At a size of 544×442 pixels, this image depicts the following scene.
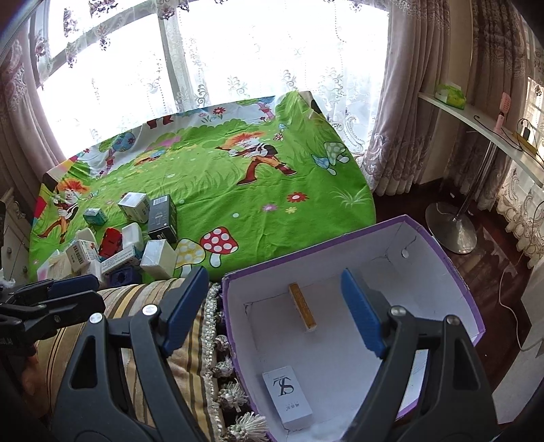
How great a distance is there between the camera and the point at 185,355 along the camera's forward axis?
0.134 m

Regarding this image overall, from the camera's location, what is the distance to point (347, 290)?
0.100 meters

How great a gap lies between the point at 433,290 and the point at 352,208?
199mm

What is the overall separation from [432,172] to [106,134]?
6.044 feet

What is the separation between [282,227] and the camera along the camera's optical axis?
30.7 cm

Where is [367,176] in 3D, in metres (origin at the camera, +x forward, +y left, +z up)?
(1.067, -0.504, 0.189)

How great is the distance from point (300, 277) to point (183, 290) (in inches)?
9.68

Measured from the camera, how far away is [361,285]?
9.1cm

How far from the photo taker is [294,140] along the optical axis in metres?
0.463

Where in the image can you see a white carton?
(287, 396)

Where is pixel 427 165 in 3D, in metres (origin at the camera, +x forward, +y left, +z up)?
(1.034, -0.953, 0.286)

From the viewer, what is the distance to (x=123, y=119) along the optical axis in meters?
0.631

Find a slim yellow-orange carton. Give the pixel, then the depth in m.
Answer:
[303,308], 0.288 m

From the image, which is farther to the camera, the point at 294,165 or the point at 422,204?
the point at 422,204

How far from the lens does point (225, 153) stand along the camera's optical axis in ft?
1.619

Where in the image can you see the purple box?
[456,272]

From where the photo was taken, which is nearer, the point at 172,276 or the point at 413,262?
the point at 172,276

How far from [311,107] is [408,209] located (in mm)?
1006

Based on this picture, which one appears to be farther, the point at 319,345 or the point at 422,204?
the point at 422,204

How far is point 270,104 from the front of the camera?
0.663m
